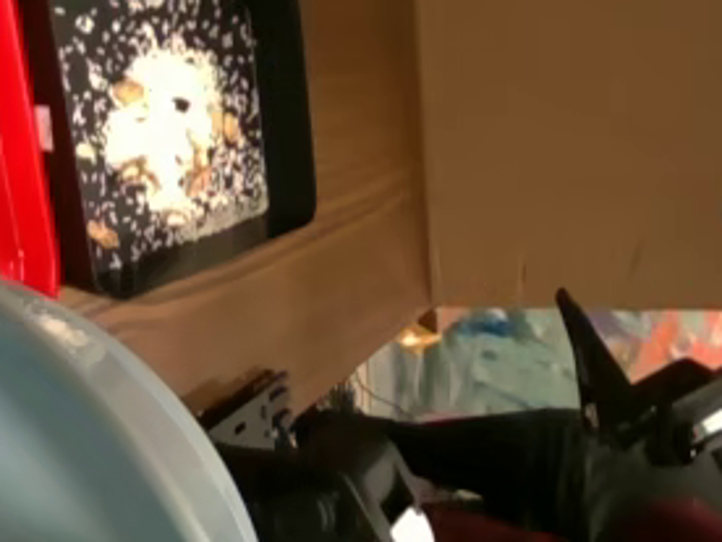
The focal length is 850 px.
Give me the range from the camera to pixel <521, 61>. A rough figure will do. That's 0.90m.
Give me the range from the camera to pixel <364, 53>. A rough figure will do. That's 0.83m.
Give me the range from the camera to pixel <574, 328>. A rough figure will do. That's 0.44m.
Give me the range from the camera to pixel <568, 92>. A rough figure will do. That's 0.89m.
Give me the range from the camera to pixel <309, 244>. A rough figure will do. That's 0.74m.
